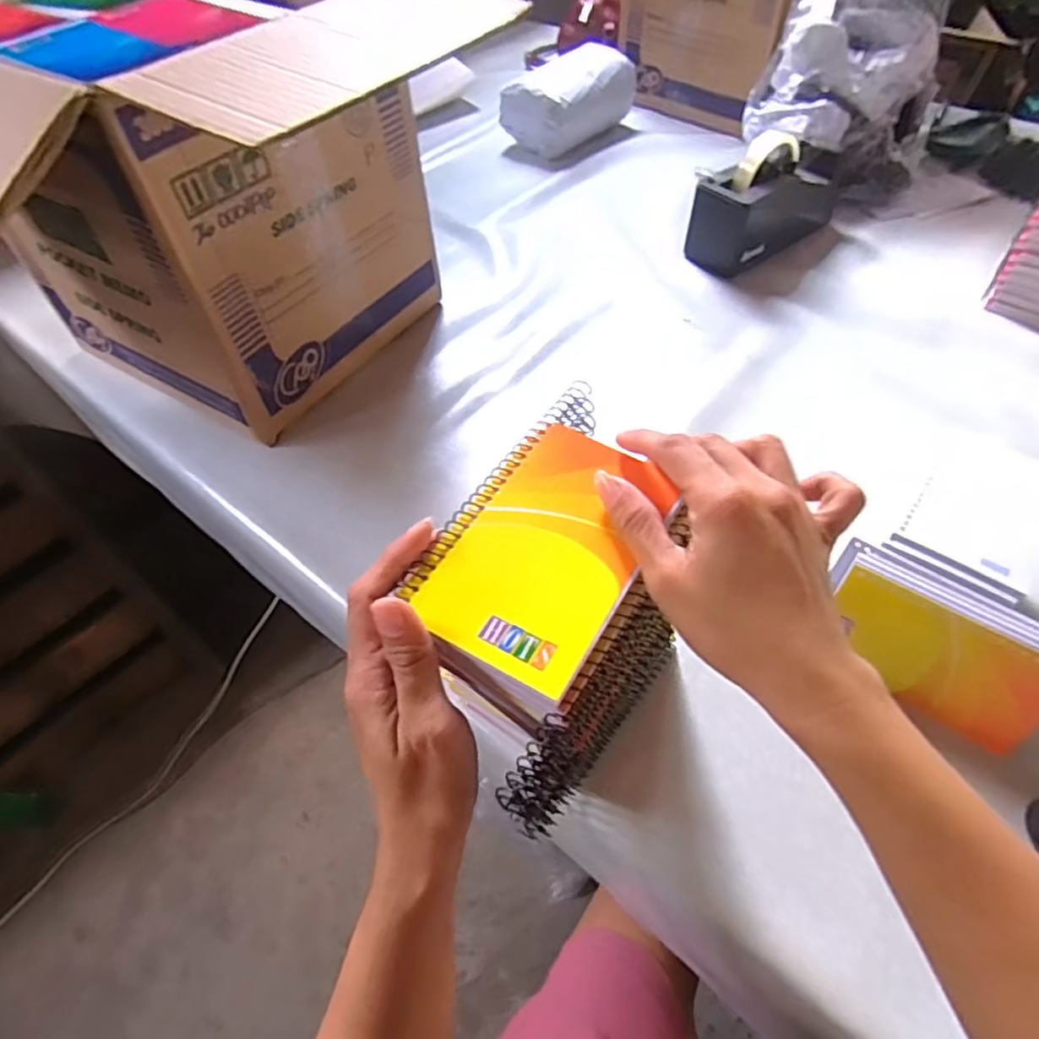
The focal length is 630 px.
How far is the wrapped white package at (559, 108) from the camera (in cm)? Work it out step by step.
Edges: (508, 134), (633, 63)
Actual size ≈ 22.2 cm
Apparent size = √((633 - 508)² + (134 - 63)²) = 144 px
Distance from the camera = focal length × actual size / apparent size = 630 × 22.2 / 144 = 97.1 cm
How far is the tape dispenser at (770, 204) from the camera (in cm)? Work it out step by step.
Edges: (683, 250), (836, 156)
Actual size ≈ 21.5 cm
Apparent size = √((836 - 683)² + (250 - 156)²) = 180 px
Distance from the camera = focal length × actual size / apparent size = 630 × 21.5 / 180 = 75.2 cm
